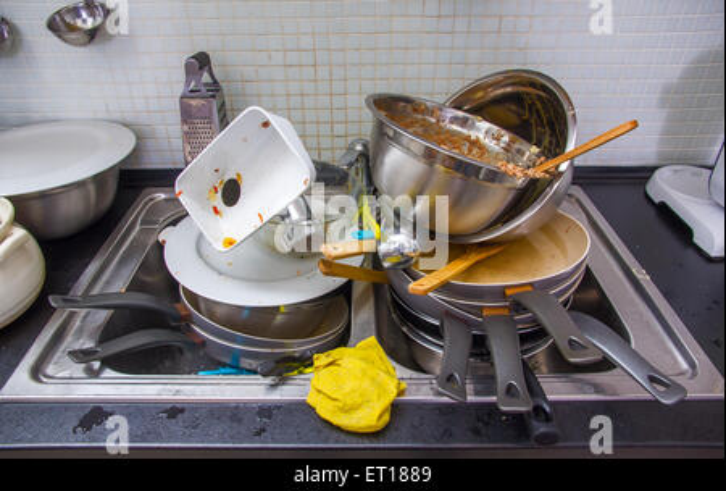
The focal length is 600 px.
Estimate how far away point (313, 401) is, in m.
0.751
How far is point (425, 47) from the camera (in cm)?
105.0
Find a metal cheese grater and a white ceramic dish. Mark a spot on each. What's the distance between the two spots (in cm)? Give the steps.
Metal cheese grater: pixel (200, 105), depth ~ 99.2 cm
White ceramic dish: pixel (244, 270), depth ~ 93.5 cm
Difference across the image ~ 28.2 cm
Depth difference = 99.2 - 93.5 = 5.7 cm
Straight-line distance = sqrt(difference across the image**2 + depth difference**2) = sqrt(28.2**2 + 5.7**2) = 28.8 cm
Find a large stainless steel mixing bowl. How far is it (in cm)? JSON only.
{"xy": [444, 165], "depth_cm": 76.9}
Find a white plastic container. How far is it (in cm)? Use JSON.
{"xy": [244, 178], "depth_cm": 90.7}
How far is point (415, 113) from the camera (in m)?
0.960
